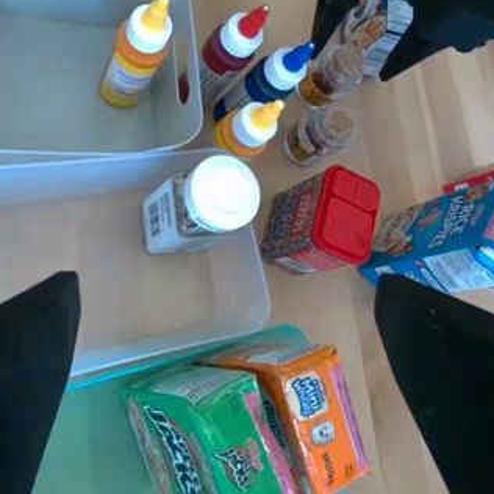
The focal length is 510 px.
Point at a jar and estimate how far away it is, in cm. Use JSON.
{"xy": [204, 204], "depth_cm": 29.3}
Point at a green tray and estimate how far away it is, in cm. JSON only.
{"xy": [91, 461], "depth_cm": 33.5}
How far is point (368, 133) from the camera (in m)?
0.49
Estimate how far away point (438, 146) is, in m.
0.52
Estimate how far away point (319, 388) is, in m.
0.26
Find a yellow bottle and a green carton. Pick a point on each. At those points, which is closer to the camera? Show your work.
Yellow bottle: pixel (147, 27), depth ≈ 31.1 cm
Green carton: pixel (210, 449), depth ≈ 24.4 cm
Compare the depths: 24.4 < 31.1
Closer to the camera: green carton
